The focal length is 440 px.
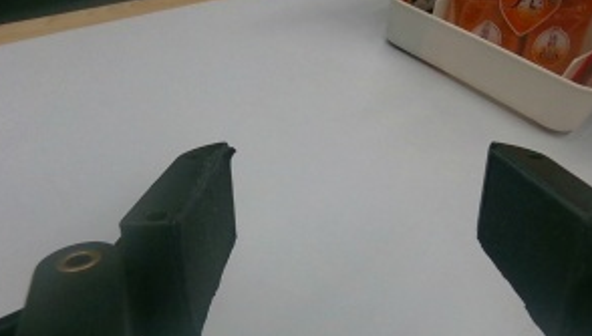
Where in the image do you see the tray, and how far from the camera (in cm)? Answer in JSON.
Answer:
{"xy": [512, 63], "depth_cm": 36.4}

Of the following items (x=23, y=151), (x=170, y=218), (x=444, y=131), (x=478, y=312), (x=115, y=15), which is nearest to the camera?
(x=170, y=218)

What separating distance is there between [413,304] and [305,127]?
0.538 ft

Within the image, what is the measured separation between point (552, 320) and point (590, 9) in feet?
1.40

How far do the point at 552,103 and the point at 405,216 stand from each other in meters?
0.18

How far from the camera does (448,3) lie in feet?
1.36

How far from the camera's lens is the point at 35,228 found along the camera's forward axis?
0.25m

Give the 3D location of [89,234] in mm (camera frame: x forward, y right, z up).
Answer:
(249, -113, -37)

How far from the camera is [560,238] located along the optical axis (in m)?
0.07

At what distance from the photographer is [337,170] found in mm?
311

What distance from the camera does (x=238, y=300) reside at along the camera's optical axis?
0.741 ft

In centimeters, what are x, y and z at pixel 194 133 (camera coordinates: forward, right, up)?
(32.4, -7.2, 2.4)

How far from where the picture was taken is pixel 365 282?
241 millimetres

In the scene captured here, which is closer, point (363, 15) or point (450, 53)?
point (450, 53)

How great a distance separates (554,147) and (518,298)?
17.7 centimetres

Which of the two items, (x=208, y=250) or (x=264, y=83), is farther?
(x=264, y=83)

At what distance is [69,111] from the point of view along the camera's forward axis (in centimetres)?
32.8

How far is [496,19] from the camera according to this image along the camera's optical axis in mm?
402
